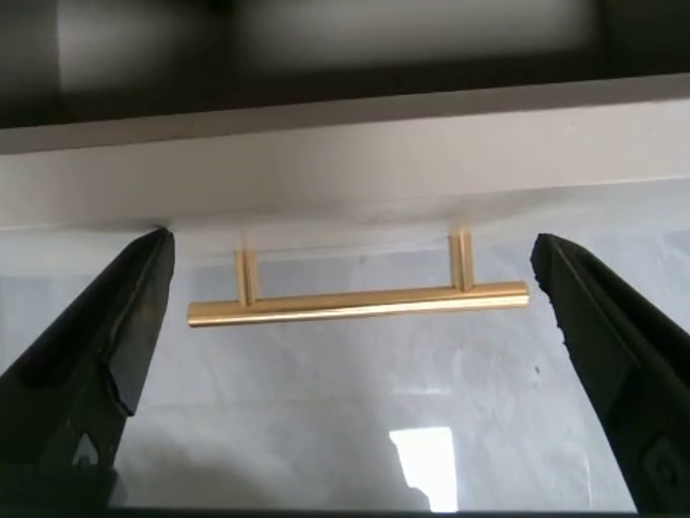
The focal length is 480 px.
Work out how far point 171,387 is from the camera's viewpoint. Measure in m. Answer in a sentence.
In camera coordinates, point 171,387 has a depth of 0.286 m.
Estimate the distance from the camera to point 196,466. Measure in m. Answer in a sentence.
The camera is separated from point 196,466 by 0.284 m.
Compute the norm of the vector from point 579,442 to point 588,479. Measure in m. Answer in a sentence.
distance from point 579,442 to point 588,479 is roughly 0.022 m
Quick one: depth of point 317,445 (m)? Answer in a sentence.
Judging by eye, point 317,445 is 0.288 m from the camera.
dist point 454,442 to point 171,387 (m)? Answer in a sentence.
The 3D distance between point 454,442 and point 171,387 comes to 0.175 m.
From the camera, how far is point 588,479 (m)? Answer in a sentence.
The distance from the camera to point 588,479 is 0.294 m.
